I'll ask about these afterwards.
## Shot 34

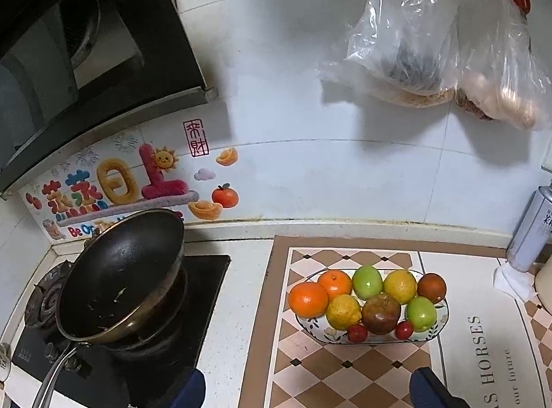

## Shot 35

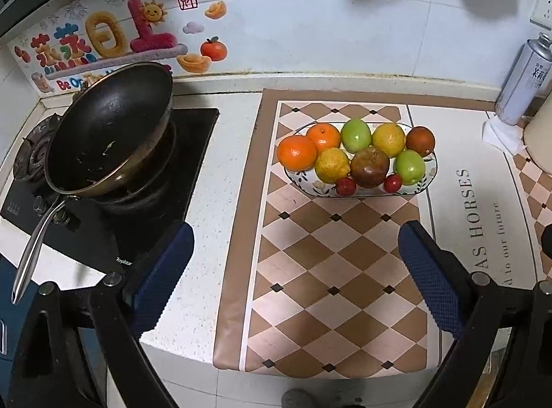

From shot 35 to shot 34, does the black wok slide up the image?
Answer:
No.
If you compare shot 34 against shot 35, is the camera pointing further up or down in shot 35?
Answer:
Down.
